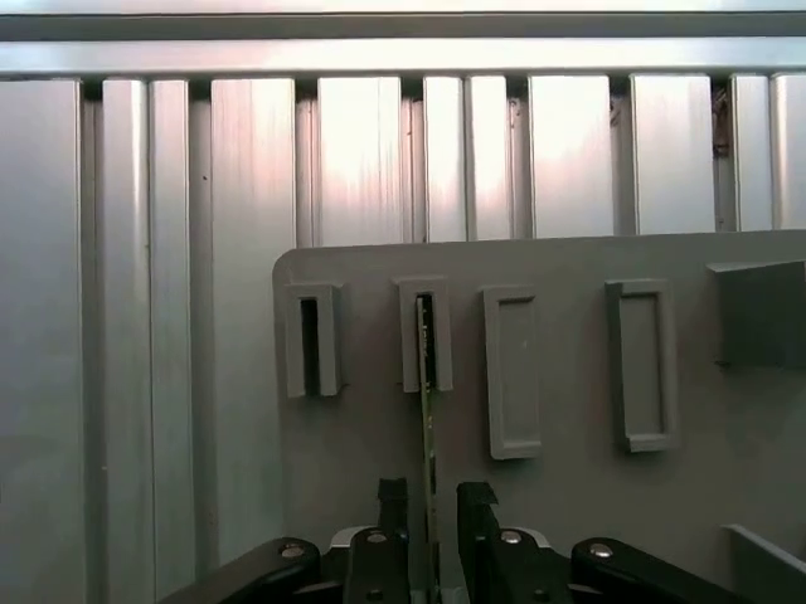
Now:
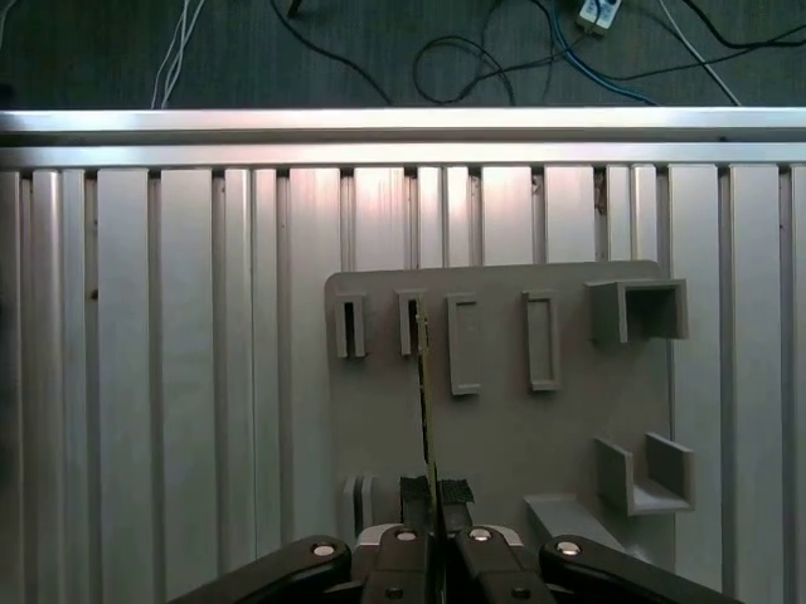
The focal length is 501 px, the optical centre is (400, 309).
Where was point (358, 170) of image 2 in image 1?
[325, 82]
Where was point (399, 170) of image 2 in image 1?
[394, 82]
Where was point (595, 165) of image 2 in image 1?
[712, 74]
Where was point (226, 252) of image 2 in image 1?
[104, 219]
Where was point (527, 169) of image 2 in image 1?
[602, 80]
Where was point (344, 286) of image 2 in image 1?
[303, 271]
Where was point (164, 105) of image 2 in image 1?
hidden
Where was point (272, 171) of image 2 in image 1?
[182, 84]
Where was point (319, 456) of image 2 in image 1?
hidden
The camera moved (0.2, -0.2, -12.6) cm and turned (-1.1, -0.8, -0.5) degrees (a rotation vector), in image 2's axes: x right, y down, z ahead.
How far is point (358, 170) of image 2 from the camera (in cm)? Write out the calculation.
Same point in image 1: (325, 82)
Lens distortion: small
With the camera's turn undone = (325, 82) rotated by (1.1, 0.8, 0.5) degrees = (334, 70)
Shift in y = 70 - 170 = -100 px
Pixels from centre = 70 - 309 = -239 px
Depth = (focal length * move down - pixels from centre * move ahead) / shift = (501 * (-0.2) - (-239) * (-12.6)) / (-100) = (-100.2 - 3011.4) / (-100) = -3111.6 / (-100) = 31.1 cm
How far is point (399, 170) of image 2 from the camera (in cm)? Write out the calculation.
Same point in image 1: (394, 82)
Lens distortion: small
With the camera's turn undone = (394, 82) rotated by (1.1, 0.8, 0.5) degrees = (403, 70)
Shift in y = 70 - 170 = -100 px
Pixels from centre = 70 - 309 = -239 px
Depth = (focal length * move down - pixels from centre * move ahead) / shift = (501 * (-0.2) - (-239) * (-12.6)) / (-100) = (-100.2 - 3011.4) / (-100) = -3111.6 / (-100) = 31.1 cm
